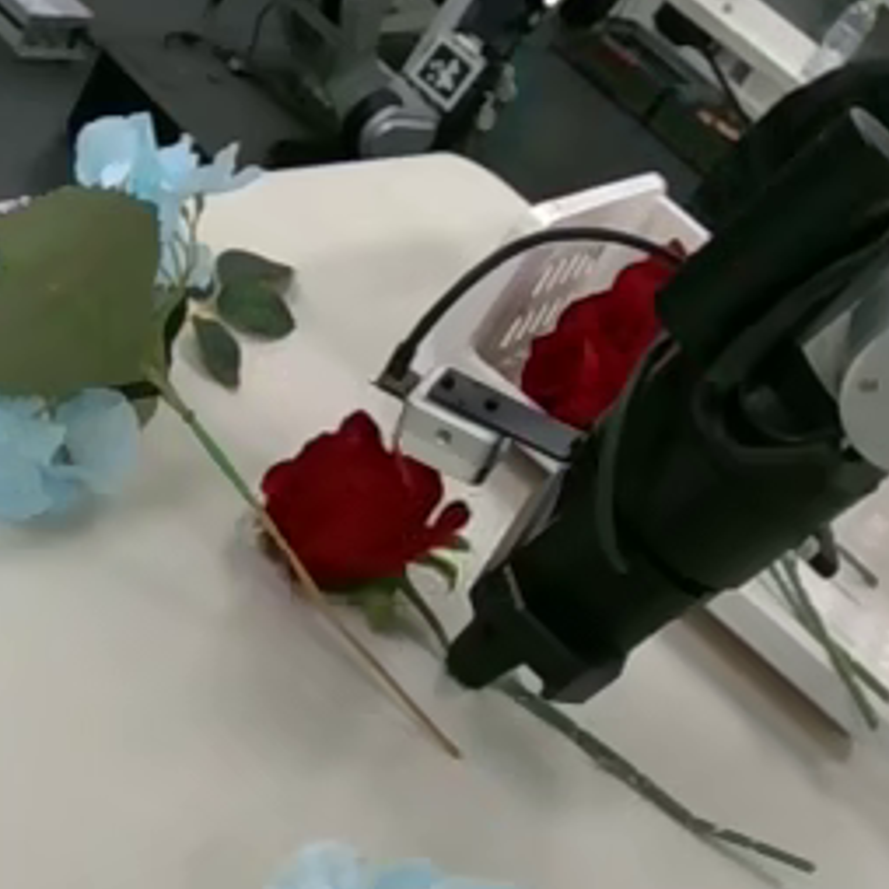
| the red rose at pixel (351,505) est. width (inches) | 2.6 |
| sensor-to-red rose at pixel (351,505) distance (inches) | 22.8 |
